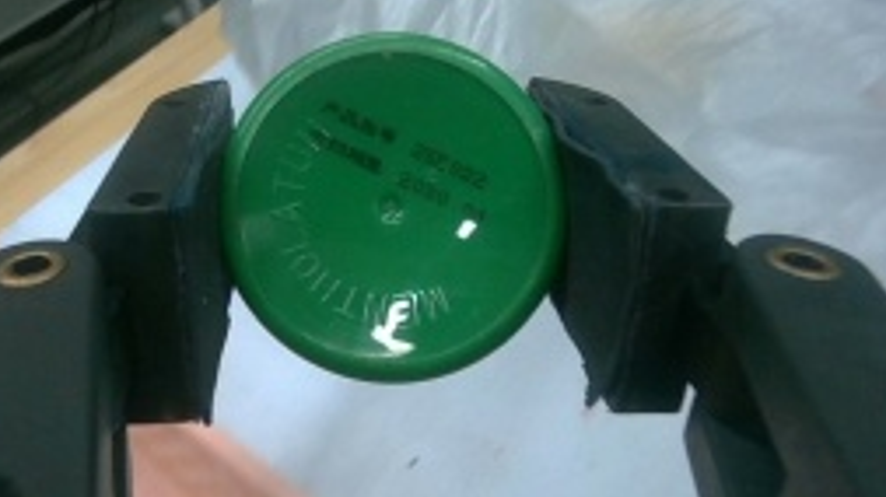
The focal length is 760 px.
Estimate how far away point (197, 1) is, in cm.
191.9
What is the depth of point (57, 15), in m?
2.01
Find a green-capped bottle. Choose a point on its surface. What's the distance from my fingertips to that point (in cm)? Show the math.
Where the fingertips would meet: at (374, 161), depth ~ 10.8 cm
Green-capped bottle: at (393, 204), depth ~ 9.9 cm
Ahead = object depth - fingertip depth = 9.9 - 10.8 = -0.9 cm
Right of the fingertips ~ 0.2 cm
Down from the fingertips ~ 0.6 cm
Total distance = sqrt(ahead**2 + right**2 + down**2) = sqrt((-0.9)**2 + 0.2**2 + 0.6**2) = 1.1 cm
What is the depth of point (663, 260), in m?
0.08
